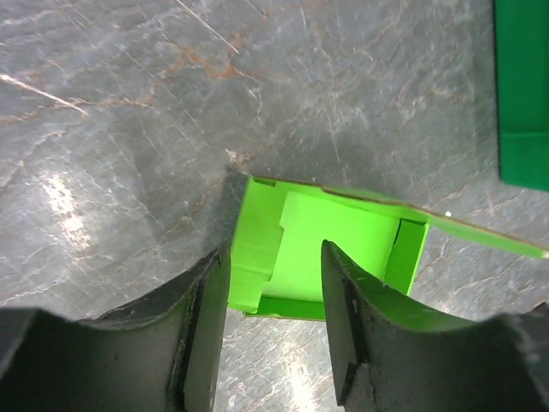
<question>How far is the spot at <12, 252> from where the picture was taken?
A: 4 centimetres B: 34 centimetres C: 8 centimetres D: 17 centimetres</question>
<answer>D</answer>
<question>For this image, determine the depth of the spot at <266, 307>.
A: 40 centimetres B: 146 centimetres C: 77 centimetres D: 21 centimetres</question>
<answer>D</answer>
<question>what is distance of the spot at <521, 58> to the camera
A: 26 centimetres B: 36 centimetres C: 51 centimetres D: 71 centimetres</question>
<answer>A</answer>
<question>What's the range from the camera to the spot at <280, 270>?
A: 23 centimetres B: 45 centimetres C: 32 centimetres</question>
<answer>A</answer>
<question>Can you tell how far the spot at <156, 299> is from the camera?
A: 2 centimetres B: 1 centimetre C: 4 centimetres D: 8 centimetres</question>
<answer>D</answer>
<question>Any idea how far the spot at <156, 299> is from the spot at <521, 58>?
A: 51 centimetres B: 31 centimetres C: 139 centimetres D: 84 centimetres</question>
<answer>B</answer>
